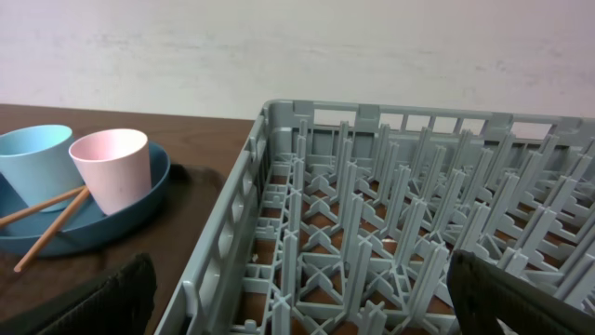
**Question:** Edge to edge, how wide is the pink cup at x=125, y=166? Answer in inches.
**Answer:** 2.7

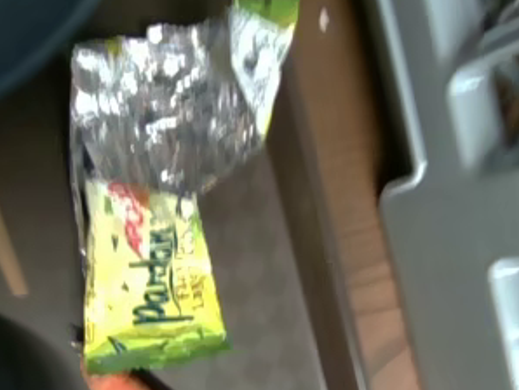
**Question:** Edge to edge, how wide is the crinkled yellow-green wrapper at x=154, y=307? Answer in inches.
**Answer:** 2.0

